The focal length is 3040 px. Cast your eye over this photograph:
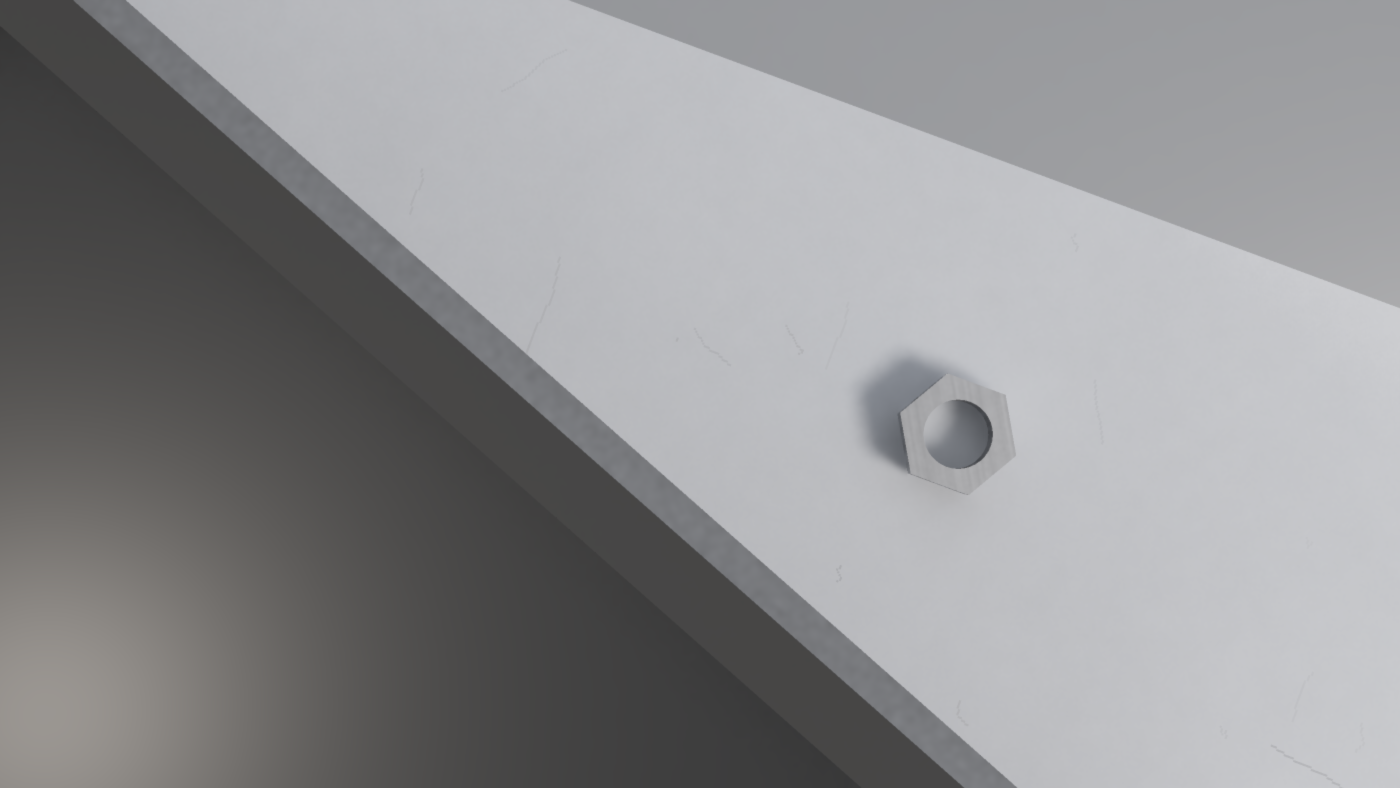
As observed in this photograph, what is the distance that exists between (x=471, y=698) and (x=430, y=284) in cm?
9.2

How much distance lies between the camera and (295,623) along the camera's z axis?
0.461m

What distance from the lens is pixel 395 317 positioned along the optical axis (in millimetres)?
295

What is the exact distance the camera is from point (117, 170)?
46.3cm

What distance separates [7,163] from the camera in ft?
1.520

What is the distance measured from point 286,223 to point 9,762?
0.193 meters

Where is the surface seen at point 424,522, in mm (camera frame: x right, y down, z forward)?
(-42, 20, 461)

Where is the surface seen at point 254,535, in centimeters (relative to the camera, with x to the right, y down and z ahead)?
(-6.8, 2.2, 46.2)

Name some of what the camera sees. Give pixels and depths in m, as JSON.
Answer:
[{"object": "nut", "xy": [993, 418], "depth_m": 0.455}]

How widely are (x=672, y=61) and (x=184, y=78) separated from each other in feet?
0.420

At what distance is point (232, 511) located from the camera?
0.462 metres

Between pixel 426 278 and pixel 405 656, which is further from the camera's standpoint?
pixel 405 656

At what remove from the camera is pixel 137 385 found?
18.20 inches

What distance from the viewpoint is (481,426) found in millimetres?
294

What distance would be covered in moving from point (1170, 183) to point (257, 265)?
0.908m

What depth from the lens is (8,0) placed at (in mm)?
296

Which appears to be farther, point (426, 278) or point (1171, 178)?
point (1171, 178)
